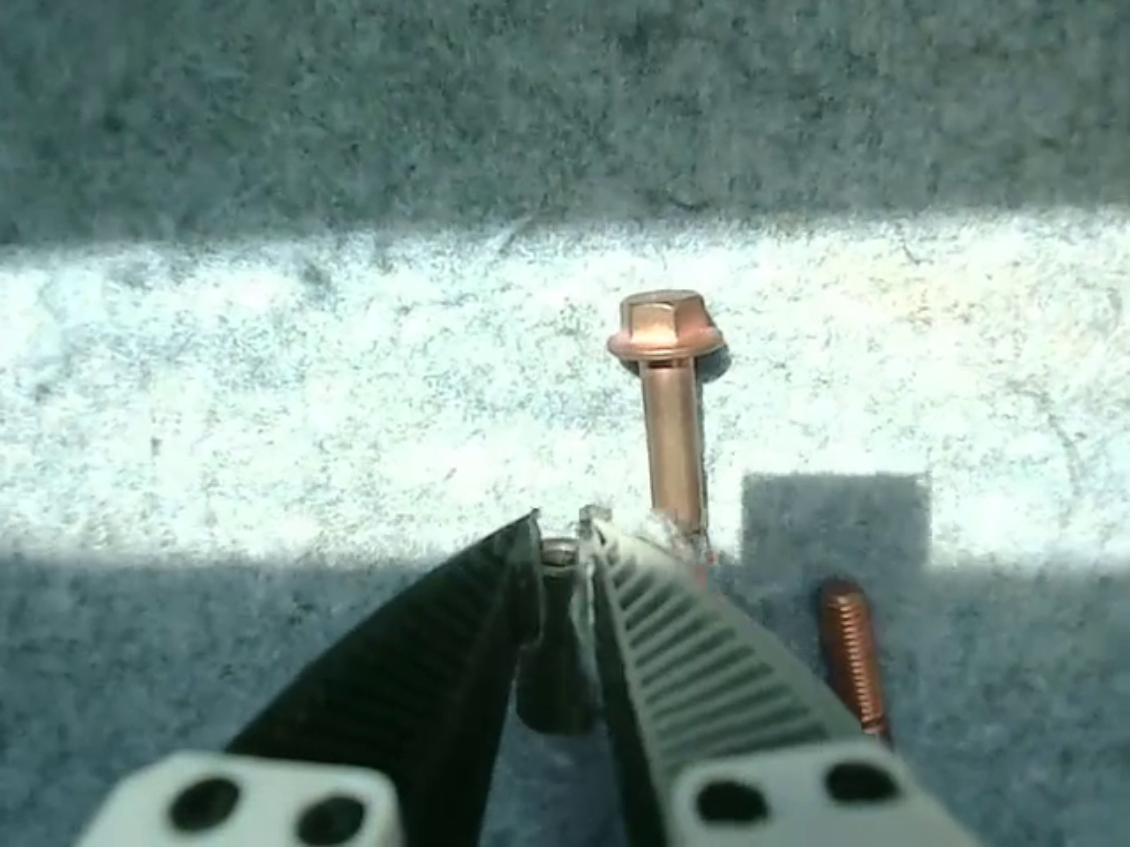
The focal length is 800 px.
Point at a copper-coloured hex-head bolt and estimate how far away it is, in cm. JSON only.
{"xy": [668, 327], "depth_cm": 13.5}
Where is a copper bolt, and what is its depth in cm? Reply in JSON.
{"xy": [844, 613], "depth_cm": 15.7}
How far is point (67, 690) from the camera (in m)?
0.167
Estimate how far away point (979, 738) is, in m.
0.170
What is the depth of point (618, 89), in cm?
14.3
